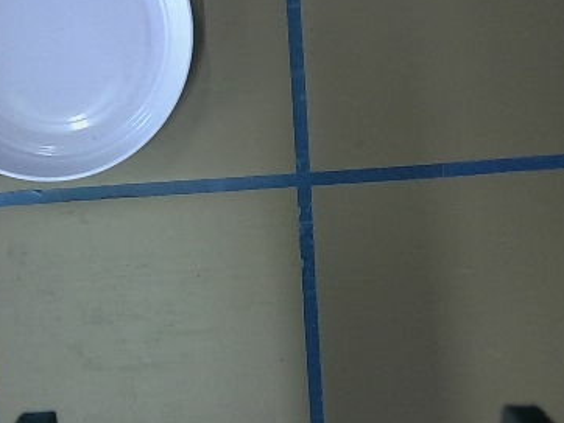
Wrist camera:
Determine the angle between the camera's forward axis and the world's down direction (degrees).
9
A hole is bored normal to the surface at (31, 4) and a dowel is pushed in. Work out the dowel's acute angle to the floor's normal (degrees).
2
